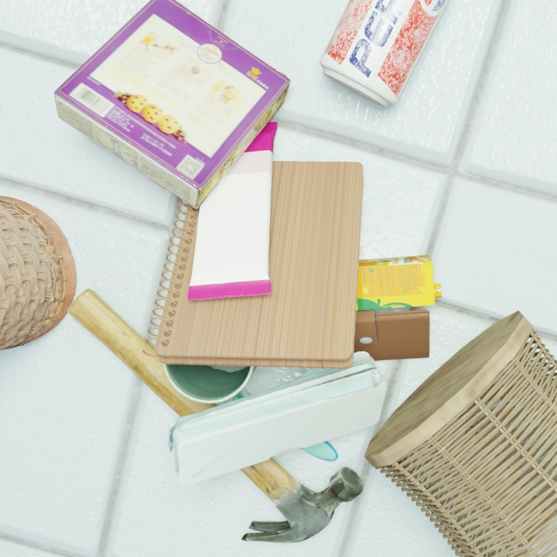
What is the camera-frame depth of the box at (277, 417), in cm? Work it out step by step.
Edge pixels: (175, 461), (386, 382)
True size across the view ≈ 20.4 cm
Apparent size = sqrt((386 - 175)^2 + (461 - 382)^2) = 225 px
Focal length ≈ 710 px
Distance from the camera = focal length * true size / apparent size = 710 * 20.4 / 225 = 64.4 cm
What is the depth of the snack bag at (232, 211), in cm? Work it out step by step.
Edge pixels: (268, 122), (261, 295)
True size across the view ≈ 15.3 cm
Apparent size = sqrt((268 - 261)^2 + (295 - 122)^2) = 173 px
Distance from the camera = focal length * true size / apparent size = 710 * 15.3 / 173 = 62.8 cm
